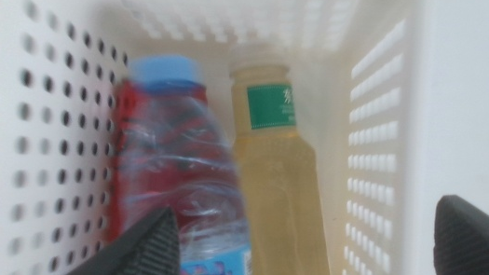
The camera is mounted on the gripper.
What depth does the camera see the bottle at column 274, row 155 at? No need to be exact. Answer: approximately 26 centimetres
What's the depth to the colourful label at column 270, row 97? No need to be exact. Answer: approximately 26 centimetres
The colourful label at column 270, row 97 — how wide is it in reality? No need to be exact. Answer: approximately 3 centimetres
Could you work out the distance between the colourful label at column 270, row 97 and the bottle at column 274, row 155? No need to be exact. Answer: approximately 4 centimetres
